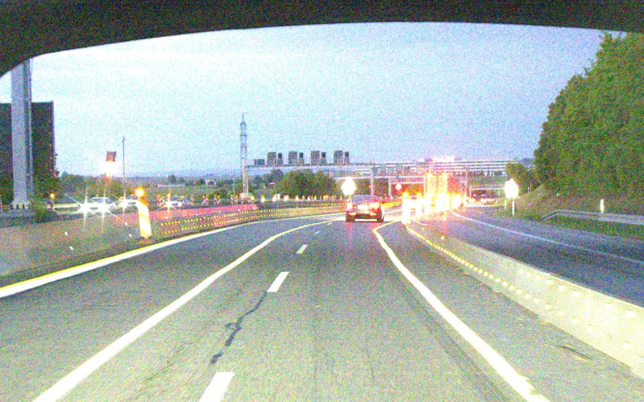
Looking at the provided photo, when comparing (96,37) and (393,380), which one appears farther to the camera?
(96,37)

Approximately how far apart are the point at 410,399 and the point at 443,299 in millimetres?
11120

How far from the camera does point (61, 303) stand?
21721mm

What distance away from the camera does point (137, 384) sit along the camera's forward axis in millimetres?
13009

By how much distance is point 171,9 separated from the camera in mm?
40945

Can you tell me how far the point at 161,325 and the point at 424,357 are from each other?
4299mm

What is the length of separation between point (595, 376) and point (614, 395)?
125 centimetres

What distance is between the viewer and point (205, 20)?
4134cm

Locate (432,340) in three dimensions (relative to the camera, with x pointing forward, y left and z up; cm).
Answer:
(1687, -111, -139)

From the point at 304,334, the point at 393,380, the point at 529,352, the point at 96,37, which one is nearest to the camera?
the point at 393,380

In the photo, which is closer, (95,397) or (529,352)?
(95,397)

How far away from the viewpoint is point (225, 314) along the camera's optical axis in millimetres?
20202

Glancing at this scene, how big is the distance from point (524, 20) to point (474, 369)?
33.6 meters

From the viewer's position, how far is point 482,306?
21783mm

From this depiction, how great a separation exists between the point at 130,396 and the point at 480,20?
116 ft

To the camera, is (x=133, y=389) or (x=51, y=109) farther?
(x=51, y=109)

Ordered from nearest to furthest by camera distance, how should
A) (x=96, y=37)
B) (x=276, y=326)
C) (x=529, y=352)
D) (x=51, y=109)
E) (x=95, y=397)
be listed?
(x=95, y=397), (x=529, y=352), (x=276, y=326), (x=96, y=37), (x=51, y=109)

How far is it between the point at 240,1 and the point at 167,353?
27.1 meters

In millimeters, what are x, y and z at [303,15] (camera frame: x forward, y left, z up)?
(42517, 476, 4646)

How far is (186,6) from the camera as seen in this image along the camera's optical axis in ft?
135

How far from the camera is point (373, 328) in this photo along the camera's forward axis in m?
18.2

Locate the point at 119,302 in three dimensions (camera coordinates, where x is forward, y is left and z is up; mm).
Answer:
(22011, 2643, -1316)

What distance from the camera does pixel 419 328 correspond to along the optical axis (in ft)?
59.9
